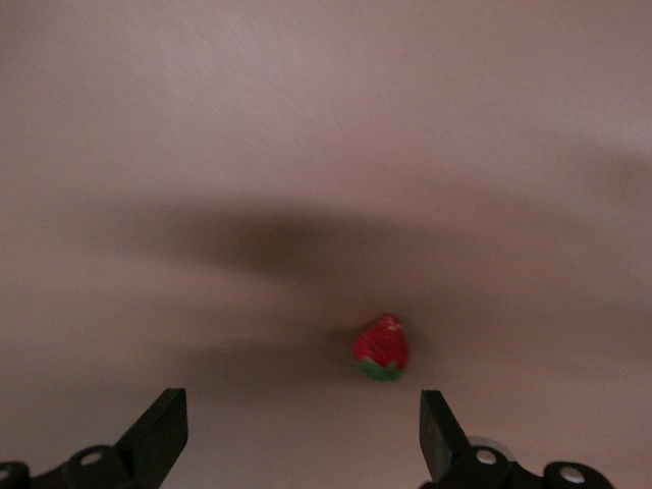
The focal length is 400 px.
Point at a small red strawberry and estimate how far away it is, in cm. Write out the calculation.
Pixel: (381, 351)
Edge pixels: (381, 316), (381, 380)
Apparent size = 380 - 316 = 64 px
True size ≈ 3.6 cm
Depth = focal length × true size / apparent size = 400 × 3.6 / 64 = 22.5 cm
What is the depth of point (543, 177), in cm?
22.9
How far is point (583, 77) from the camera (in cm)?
21.8
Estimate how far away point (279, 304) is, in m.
0.222
